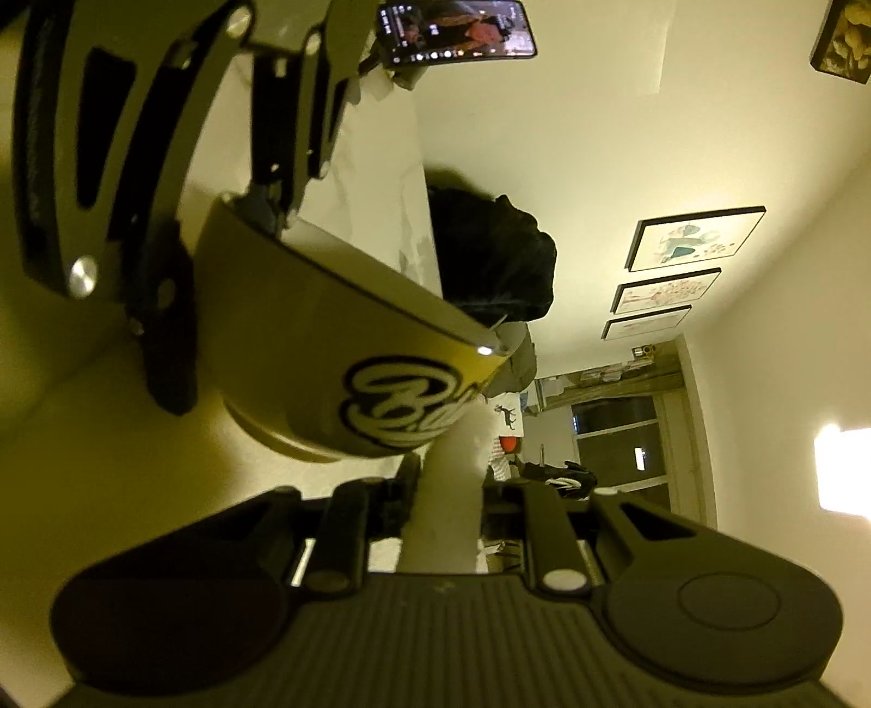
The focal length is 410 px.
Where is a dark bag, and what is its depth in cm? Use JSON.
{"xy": [490, 261], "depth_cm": 116.5}
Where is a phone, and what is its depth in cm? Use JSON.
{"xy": [457, 32], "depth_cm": 28.8}
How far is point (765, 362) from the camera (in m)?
2.701
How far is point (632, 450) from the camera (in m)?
5.651
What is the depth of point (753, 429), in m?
3.156
